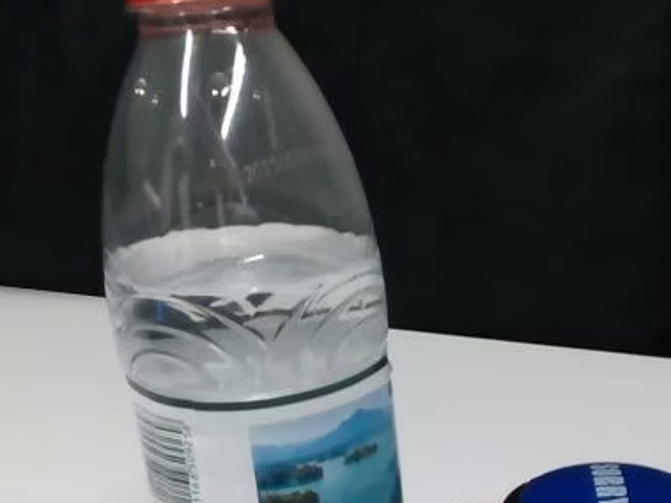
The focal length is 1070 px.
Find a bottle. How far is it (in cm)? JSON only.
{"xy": [246, 298], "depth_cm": 22.2}
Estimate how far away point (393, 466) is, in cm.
25.9
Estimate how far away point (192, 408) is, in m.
0.230
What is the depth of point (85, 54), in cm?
66.3
